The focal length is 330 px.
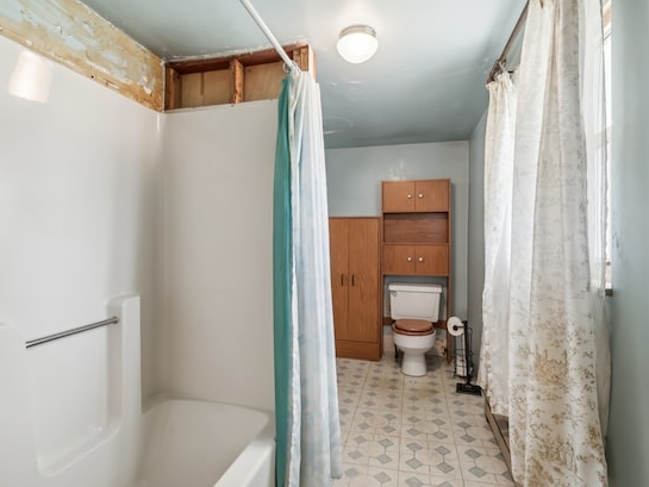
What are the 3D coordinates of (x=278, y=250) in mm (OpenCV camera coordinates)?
(-213, 32, 1482)

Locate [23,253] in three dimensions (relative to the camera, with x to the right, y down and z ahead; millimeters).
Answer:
(-1149, 36, 1228)

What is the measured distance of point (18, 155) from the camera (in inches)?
47.4

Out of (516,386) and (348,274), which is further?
(348,274)

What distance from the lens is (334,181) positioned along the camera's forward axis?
3879mm

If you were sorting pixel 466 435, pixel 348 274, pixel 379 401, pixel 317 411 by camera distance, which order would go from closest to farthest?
pixel 317 411 < pixel 466 435 < pixel 379 401 < pixel 348 274

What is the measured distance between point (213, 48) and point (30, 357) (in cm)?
172

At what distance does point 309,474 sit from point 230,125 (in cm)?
180

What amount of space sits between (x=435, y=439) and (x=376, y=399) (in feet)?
2.00

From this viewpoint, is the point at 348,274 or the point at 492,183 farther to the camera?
the point at 348,274

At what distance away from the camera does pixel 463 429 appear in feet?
7.41

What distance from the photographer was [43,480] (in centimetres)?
122

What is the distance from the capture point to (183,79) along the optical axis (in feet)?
6.61

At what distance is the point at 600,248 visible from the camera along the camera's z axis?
3.37ft

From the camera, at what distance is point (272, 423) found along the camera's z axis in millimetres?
1629

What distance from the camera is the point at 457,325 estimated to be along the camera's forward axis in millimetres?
3112

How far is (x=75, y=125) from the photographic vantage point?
140 centimetres

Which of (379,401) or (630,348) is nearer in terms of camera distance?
(630,348)

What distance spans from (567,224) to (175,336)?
194cm

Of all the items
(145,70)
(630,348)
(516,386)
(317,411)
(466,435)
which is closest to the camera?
(630,348)

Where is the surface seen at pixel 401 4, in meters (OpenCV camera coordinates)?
(0.34, -1.06, 1.44)

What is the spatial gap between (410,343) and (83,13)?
10.3 ft

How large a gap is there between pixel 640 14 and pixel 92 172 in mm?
2030
